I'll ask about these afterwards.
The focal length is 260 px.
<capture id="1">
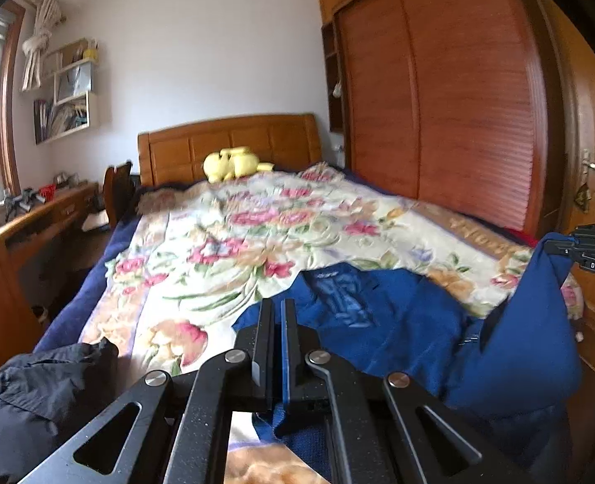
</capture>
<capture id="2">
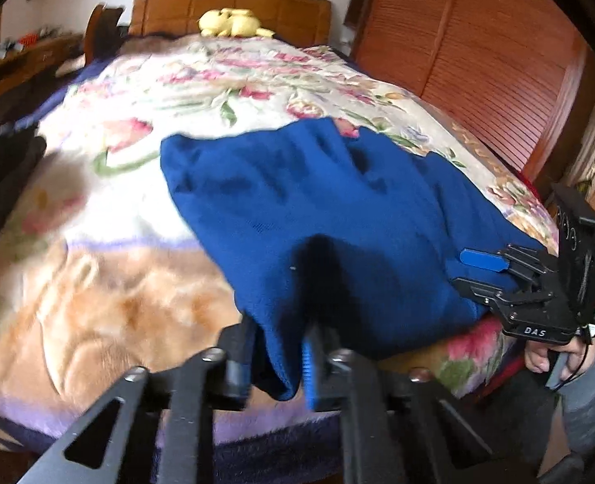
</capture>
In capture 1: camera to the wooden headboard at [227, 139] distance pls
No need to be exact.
The camera is 70 inches from the wooden headboard at [227, 139].
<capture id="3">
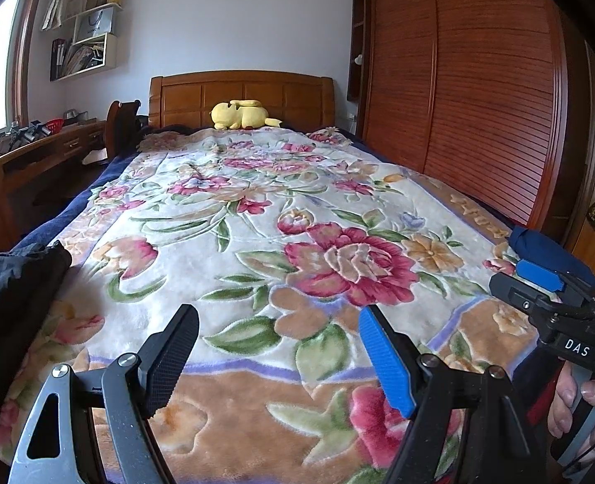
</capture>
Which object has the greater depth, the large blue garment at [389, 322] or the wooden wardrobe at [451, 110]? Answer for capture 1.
Farther: the wooden wardrobe
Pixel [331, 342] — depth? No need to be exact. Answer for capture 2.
I'd say 3 inches.
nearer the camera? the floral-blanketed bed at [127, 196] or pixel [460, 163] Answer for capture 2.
The floral-blanketed bed at [127, 196] sits closer.
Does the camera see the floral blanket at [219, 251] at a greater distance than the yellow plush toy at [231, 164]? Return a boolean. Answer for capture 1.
false
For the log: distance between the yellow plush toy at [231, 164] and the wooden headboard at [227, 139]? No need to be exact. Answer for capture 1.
approx 13 inches
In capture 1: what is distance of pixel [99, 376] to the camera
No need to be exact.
The camera is 10 inches from pixel [99, 376].
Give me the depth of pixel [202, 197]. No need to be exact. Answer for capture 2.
The depth is 8 inches.
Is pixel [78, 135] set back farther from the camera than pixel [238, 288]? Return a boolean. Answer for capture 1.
true
